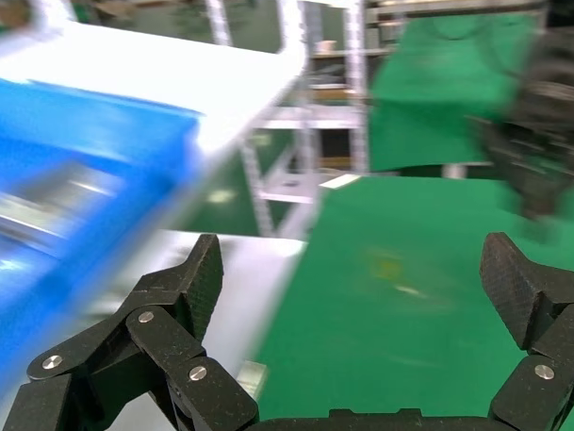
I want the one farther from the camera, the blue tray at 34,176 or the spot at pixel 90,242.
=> the blue tray at 34,176
